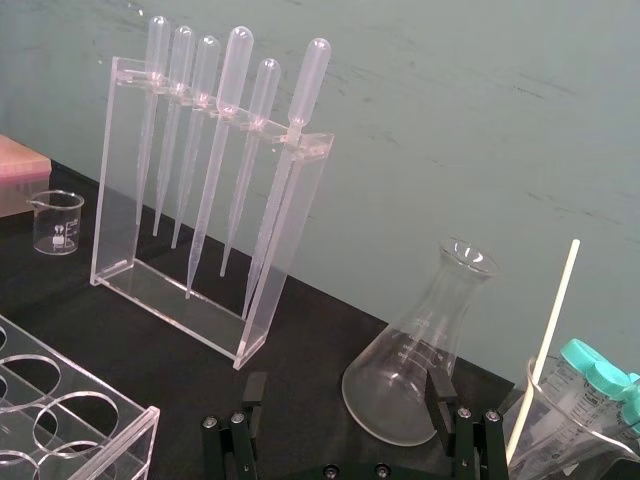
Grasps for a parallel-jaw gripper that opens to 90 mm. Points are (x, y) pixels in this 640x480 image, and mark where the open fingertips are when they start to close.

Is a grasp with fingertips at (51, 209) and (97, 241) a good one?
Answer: Yes

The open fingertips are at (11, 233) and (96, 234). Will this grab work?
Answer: Yes

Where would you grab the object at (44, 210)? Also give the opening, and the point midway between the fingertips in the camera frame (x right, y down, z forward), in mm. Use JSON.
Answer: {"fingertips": [[13, 226], [94, 229]], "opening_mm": 62, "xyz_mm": [-247, -17, 360]}

